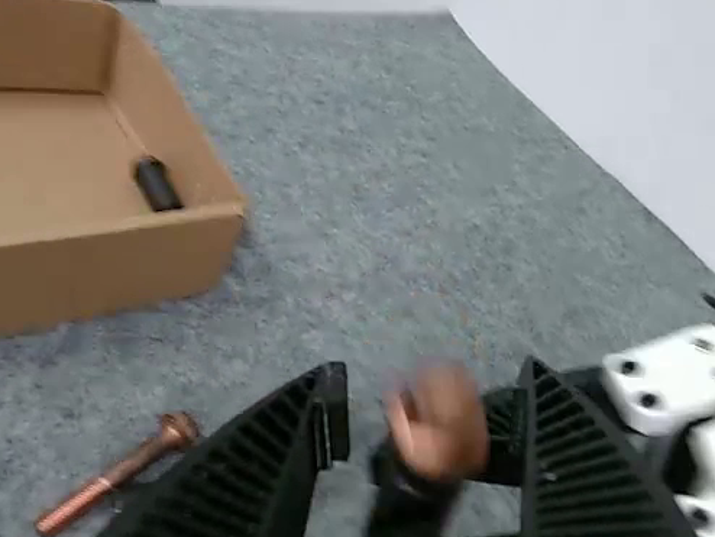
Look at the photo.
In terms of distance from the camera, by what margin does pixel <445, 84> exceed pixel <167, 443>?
34.7 cm
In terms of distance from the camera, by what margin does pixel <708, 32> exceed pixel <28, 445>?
24.5 cm
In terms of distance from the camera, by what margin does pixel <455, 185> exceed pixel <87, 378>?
21.0 cm
